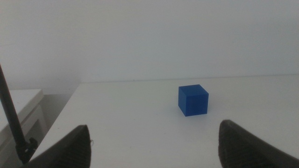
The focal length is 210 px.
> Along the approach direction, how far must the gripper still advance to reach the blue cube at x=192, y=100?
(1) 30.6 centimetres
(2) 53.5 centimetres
(1) 30.6 centimetres
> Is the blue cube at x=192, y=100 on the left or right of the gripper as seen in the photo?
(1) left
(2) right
(2) right
